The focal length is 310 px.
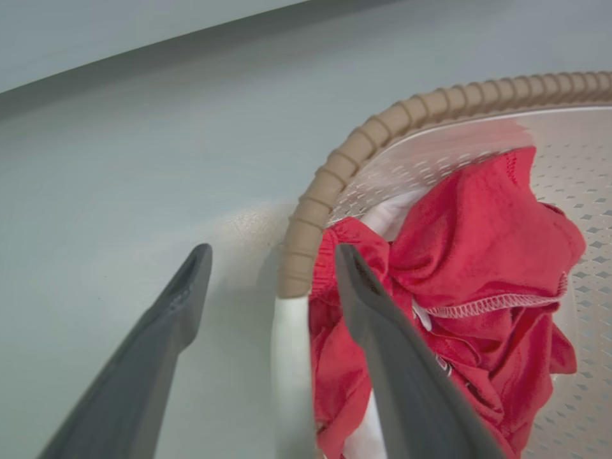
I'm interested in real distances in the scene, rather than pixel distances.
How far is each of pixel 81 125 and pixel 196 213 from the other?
10.4cm

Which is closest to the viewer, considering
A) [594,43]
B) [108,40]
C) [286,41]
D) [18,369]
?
[108,40]

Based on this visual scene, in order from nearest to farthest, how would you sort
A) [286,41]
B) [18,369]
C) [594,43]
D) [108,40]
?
[108,40], [18,369], [286,41], [594,43]

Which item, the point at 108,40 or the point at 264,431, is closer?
the point at 108,40

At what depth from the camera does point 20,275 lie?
19.0 centimetres

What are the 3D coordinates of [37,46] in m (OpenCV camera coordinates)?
(-0.123, -0.085, 0.126)

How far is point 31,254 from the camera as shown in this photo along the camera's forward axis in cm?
19.2

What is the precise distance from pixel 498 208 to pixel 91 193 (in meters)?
0.246

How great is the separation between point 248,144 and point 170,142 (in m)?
0.058

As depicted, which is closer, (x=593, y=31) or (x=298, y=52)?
(x=298, y=52)

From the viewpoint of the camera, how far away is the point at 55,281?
0.195 m

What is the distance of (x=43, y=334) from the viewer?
191 mm

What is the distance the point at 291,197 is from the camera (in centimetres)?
23.6

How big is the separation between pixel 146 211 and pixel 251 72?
131mm

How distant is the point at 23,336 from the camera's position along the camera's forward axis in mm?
188

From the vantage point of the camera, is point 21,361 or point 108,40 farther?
point 21,361

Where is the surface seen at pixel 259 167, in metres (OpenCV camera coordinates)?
(-0.035, -0.046, 0.233)

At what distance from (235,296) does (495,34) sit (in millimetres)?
325

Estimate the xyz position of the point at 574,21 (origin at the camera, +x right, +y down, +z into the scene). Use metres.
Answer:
(0.267, -0.207, 0.318)

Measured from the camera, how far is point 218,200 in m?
0.224

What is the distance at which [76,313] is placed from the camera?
19.7 cm

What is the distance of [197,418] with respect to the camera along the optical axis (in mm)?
207

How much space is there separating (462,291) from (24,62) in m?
0.238
